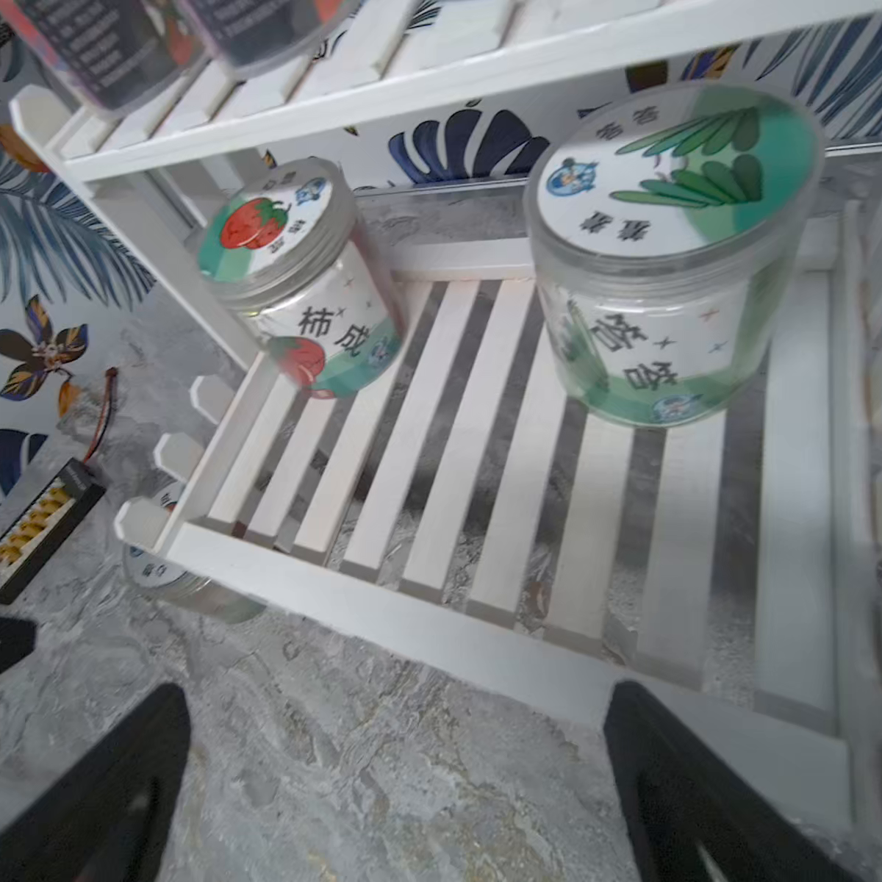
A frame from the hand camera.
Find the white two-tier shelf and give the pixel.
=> 521,493
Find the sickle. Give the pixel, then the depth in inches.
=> This image doesn't seem to have a sickle in it.
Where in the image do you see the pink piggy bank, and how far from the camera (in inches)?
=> The camera can't see the pink piggy bank from here.
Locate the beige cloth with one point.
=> I can't see the beige cloth here.
